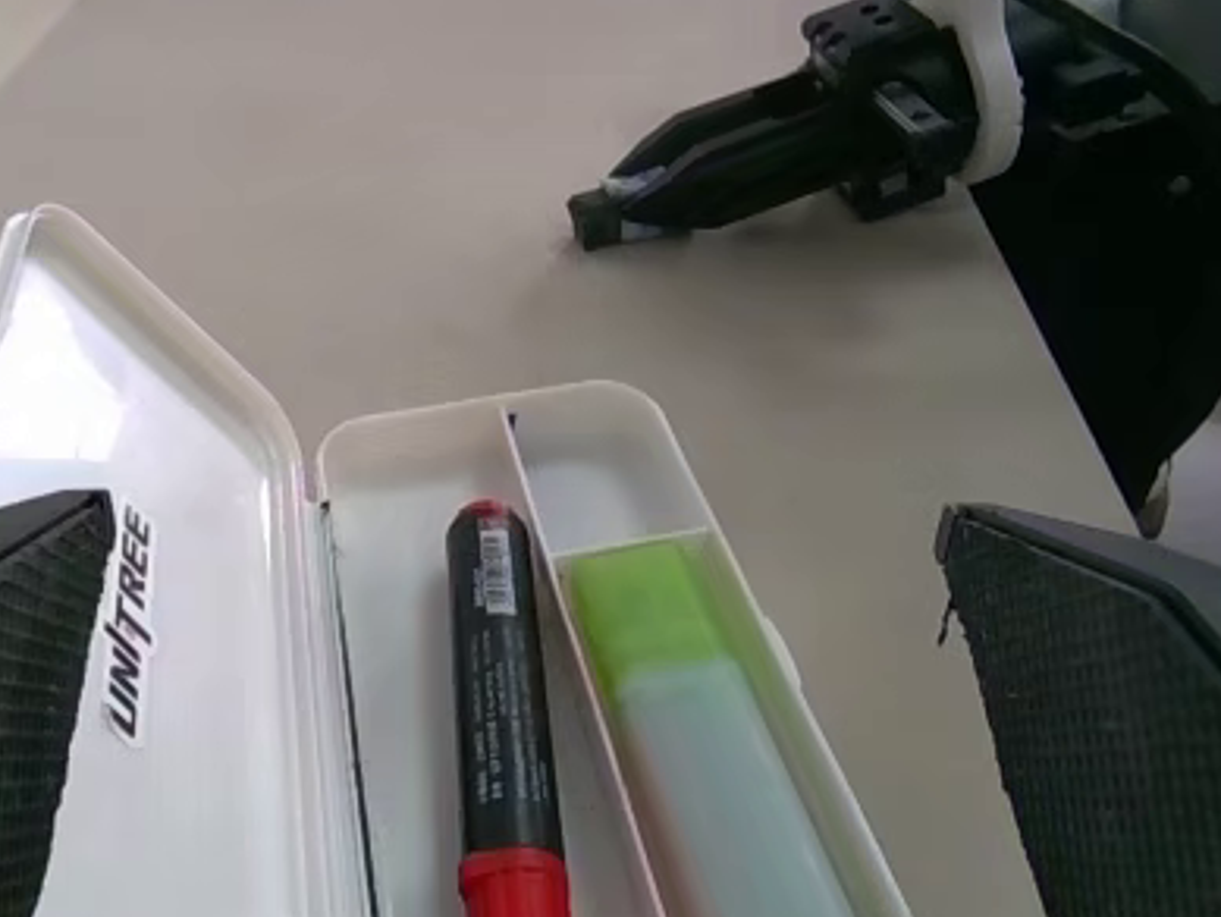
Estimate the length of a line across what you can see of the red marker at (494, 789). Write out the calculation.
Actual size ≈ 1.6 cm
Opposite edges: (462, 793), (552, 783)
Apparent size = √((552 - 462)² + (793 - 783)²) = 91 px
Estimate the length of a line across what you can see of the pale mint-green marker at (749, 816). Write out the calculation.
Actual size ≈ 2.5 cm
Opposite edges: (664, 856), (798, 795)
Apparent size = √((798 - 664)² + (856 - 795)²) = 147 px
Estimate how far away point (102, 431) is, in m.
0.229
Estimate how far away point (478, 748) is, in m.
0.220
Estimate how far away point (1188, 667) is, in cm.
7.0
